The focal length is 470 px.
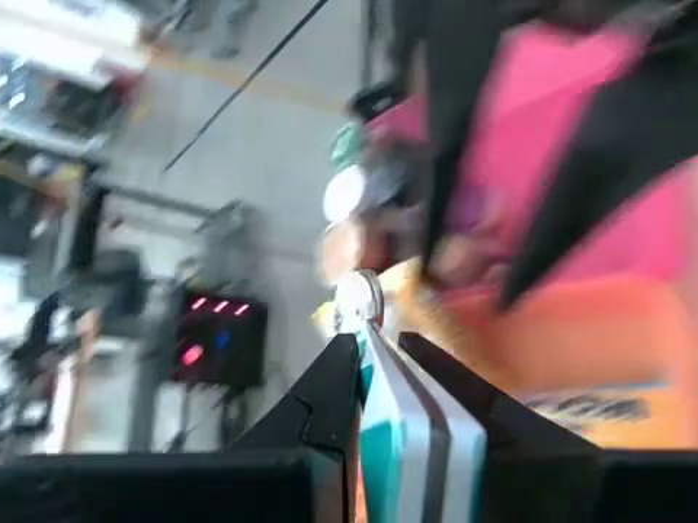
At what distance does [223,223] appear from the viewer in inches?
124.81

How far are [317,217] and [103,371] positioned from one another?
5.093ft

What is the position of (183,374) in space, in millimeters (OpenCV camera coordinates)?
(-781, 532, 2183)

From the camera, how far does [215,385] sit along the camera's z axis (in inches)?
88.44

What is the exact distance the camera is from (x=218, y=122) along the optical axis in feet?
12.77

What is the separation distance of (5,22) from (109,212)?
2940mm

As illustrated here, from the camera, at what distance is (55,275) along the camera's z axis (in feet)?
7.85

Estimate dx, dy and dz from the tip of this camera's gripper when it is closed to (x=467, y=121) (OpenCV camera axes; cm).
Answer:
(2.3, -5.4, 0.4)

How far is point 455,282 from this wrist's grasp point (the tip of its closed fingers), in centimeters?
25.7

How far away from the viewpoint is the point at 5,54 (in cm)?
418.3

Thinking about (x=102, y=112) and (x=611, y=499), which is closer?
(x=611, y=499)

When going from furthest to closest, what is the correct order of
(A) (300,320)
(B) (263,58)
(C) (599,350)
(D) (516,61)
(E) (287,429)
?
1. (B) (263,58)
2. (A) (300,320)
3. (D) (516,61)
4. (C) (599,350)
5. (E) (287,429)

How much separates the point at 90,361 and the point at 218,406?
2.515ft

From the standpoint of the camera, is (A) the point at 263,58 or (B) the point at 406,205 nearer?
(B) the point at 406,205

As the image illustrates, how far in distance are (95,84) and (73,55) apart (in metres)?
0.30

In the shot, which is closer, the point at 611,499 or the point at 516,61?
the point at 611,499

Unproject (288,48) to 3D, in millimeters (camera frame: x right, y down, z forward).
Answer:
(-398, -1394, 3068)

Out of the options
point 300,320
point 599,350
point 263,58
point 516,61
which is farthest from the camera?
point 263,58

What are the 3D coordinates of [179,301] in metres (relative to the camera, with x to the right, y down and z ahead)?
(-0.823, 0.194, 2.248)

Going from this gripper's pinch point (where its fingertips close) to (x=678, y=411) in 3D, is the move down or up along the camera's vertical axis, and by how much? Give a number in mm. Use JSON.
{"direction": "down", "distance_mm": 62}

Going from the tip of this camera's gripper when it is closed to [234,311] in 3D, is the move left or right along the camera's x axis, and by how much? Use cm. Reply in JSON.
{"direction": "left", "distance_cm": 58.8}

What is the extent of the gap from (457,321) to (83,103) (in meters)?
5.23

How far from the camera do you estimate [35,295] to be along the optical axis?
240.7 cm

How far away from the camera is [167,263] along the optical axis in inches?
141.35

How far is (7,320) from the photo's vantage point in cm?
348.0

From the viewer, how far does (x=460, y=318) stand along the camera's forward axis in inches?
13.47

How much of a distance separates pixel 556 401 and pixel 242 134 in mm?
3408
